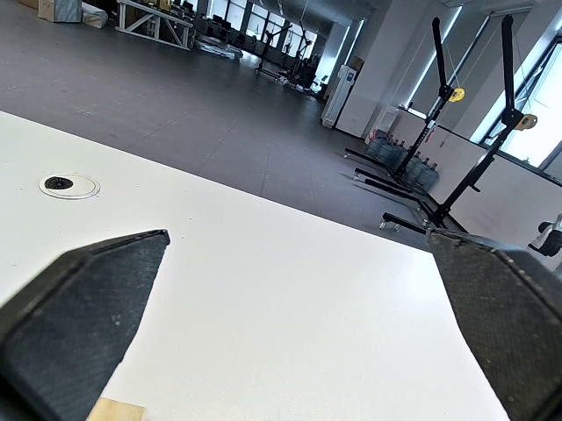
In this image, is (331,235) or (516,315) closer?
(516,315)

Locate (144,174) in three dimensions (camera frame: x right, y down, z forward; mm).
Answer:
(-232, -77, 419)

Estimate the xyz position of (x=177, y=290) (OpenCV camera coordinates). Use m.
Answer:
(-0.117, 0.070, 0.273)

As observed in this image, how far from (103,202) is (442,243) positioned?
0.381m

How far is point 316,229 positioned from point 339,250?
58 mm

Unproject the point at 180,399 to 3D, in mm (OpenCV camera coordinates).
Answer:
(-84, 132, 200)

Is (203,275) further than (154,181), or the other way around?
(154,181)

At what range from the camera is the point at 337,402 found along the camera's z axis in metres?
0.244

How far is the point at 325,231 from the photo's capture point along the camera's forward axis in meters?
0.487

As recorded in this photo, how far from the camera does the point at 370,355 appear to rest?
0.984 ft

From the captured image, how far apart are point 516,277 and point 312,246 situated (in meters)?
0.374

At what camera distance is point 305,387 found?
24.3 centimetres

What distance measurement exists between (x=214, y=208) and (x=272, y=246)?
0.112 metres

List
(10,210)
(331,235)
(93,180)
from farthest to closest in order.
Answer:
(331,235), (93,180), (10,210)

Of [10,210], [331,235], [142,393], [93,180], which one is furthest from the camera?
[331,235]

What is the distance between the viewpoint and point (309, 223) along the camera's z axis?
1.608 feet

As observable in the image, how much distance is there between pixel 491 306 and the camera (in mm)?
68

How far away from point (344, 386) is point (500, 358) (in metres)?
0.231

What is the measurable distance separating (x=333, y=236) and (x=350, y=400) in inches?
10.79

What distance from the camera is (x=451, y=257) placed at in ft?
0.278

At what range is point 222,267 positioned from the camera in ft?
1.054

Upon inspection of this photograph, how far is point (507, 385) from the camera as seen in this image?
6.2 cm

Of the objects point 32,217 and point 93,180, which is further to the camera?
point 93,180
